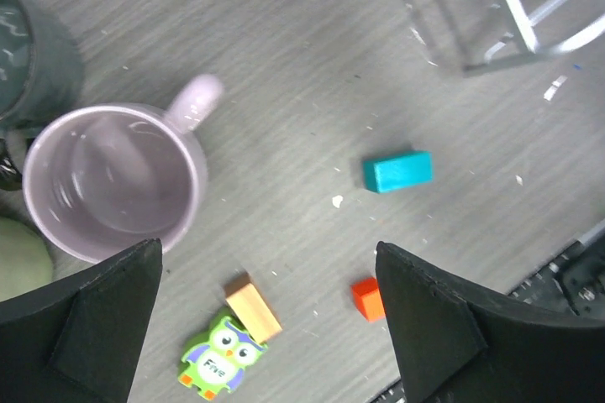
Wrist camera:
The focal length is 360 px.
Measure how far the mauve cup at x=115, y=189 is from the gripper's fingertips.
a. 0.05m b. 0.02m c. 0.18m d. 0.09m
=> c
